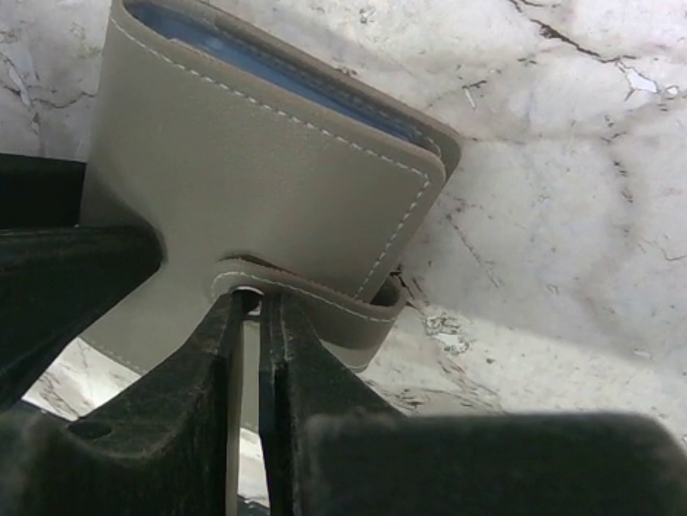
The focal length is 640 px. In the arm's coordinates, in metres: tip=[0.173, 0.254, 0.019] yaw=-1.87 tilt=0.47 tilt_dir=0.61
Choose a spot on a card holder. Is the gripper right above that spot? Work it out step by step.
Card holder: at (279, 170)
Going straight down, the gripper lands at: (287, 258)
Offset right in the image ≈ 0.005 m
Offset up in the image ≈ 0.036 m
Image right, in the arm's axes = (cos(yaw), sin(yaw)) = (cos(-1.87), sin(-1.87)) = (-0.295, -0.956)
Image up, in the arm's axes = (-sin(yaw), cos(yaw)) = (0.956, -0.295)
Move = offset right × image right + offset up × image up = 0.005 × (-0.295, -0.956) + 0.036 × (0.956, -0.295) = (0.033, -0.015) m
New position = tip + move = (0.173, 0.254) + (0.033, -0.015) = (0.206, 0.239) m
Distance to move = √(0.033² + (-0.015)²) = 0.036 m
Lined up (within 0.02 m)? 0.036 ≥ 0.02, so no
